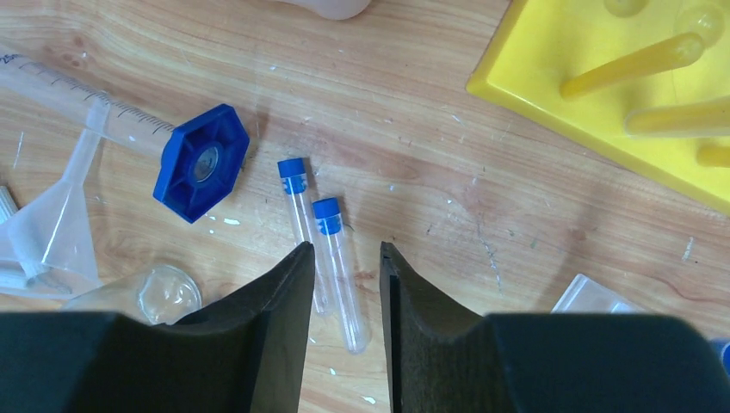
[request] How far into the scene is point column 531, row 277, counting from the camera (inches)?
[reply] It's roughly 7.3 in from the lens.
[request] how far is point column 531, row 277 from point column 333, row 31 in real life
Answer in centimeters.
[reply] Approximately 15.7 cm.
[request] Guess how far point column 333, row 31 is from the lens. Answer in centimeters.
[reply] I'd say 17.9 cm.
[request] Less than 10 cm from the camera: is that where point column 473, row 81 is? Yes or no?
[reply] no
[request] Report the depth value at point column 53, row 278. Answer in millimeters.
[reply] 218 mm from the camera.
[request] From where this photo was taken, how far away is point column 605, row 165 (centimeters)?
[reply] Somewhere near 17.4 cm.
